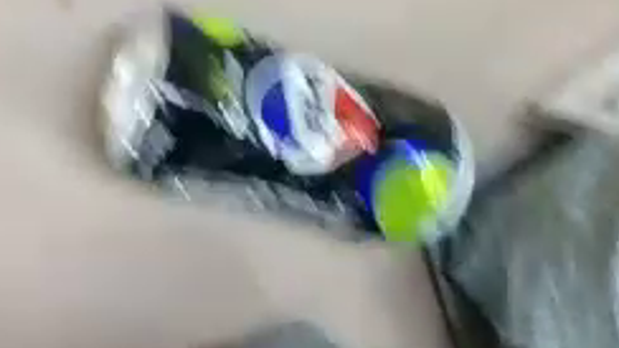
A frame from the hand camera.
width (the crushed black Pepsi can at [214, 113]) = 5.9 centimetres
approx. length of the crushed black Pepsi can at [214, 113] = 13.9 centimetres
